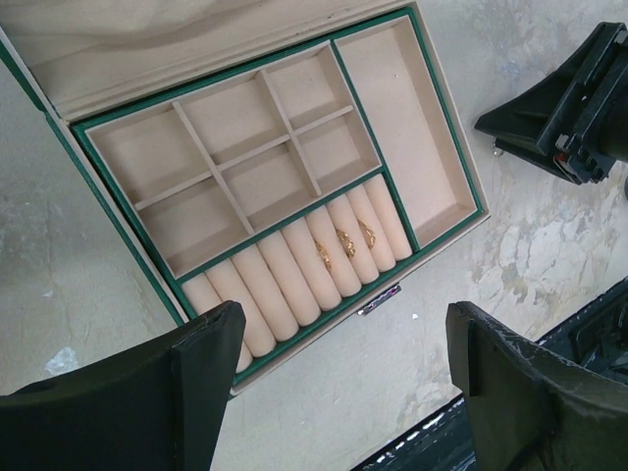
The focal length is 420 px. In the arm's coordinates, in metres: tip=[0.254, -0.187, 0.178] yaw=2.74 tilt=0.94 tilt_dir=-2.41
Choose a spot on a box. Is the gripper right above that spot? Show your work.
Box: at (257, 127)
Going straight down, the gripper lands at: (262, 280)
Error right in the picture: about -0.002 m
Error up in the picture: about 0.091 m
Picture right, in the arm's axes = (cos(yaw), sin(yaw)) = (cos(2.74), sin(2.74)) = (-0.920, 0.391)
Picture up, in the arm's axes = (-sin(yaw), cos(yaw)) = (-0.391, -0.920)
Move = error right * picture right + error up * picture up = -0.002 * (-0.920, 0.391) + 0.091 * (-0.391, -0.920) = (-0.034, -0.085) m
New position = tip + move = (0.254, -0.187) + (-0.034, -0.085) = (0.220, -0.272) m
Length of the move = sqrt((-0.034)^2 + (-0.085)^2) = 0.092 m
Lined up (within 0.02 m)? 0.092 >= 0.02, so no
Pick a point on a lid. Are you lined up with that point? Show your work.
Lid: at (113, 53)
Going straight down, the gripper lands at: (262, 280)
Error right in the picture: about -0.074 m
Error up in the picture: about 0.108 m
Picture right, in the arm's axes = (cos(yaw), sin(yaw)) = (cos(2.74), sin(2.74)) = (-0.920, 0.391)
Picture up, in the arm's axes = (-sin(yaw), cos(yaw)) = (-0.391, -0.920)
Move = error right * picture right + error up * picture up = -0.074 * (-0.920, 0.391) + 0.108 * (-0.391, -0.920) = (0.026, -0.128) m
New position = tip + move = (0.254, -0.187) + (0.026, -0.128) = (0.280, -0.315) m
Length of the move = sqrt(0.026^2 + (-0.128)^2) = 0.131 m
Lined up (within 0.02 m)? 0.131 >= 0.02, so no
